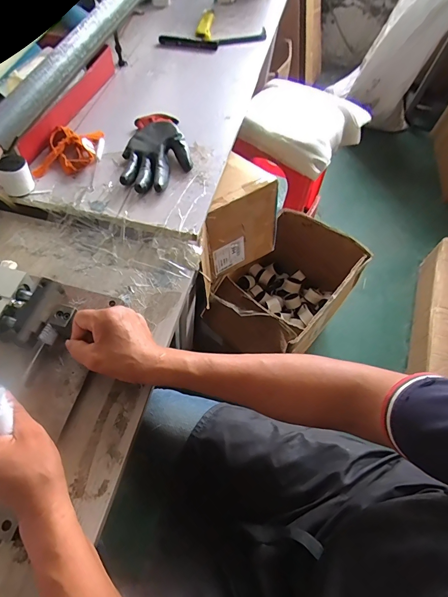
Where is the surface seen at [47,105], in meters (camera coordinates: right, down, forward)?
(-0.328, -0.344, 0.608)

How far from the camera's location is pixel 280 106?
1.31 m

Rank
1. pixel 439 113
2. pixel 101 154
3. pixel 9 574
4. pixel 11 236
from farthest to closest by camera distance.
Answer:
pixel 439 113
pixel 101 154
pixel 11 236
pixel 9 574

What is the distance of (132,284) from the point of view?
0.49m

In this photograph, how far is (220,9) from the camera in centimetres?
103.2

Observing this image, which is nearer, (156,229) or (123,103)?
(156,229)

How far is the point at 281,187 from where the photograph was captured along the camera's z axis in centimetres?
124.0

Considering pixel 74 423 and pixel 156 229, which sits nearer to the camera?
pixel 74 423

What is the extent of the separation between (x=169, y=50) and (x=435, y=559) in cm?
103.3

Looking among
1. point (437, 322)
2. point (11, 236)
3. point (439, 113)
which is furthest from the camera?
point (439, 113)

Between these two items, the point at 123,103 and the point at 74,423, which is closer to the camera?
the point at 74,423

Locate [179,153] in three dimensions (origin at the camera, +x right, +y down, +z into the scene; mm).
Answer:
(-88, -253, 629)

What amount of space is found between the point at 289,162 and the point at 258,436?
94.5cm

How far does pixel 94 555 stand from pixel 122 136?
69.5cm

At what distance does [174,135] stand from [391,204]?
125.2cm

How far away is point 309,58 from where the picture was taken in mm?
2103

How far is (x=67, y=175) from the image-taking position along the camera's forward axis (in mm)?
586

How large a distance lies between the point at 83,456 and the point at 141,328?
168 mm

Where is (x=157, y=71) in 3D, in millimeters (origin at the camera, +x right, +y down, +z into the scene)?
(-168, -521, 837)

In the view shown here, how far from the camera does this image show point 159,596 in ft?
1.38

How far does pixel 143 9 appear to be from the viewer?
0.99m

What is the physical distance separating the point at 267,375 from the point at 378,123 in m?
2.24

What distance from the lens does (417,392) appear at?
32.1 centimetres
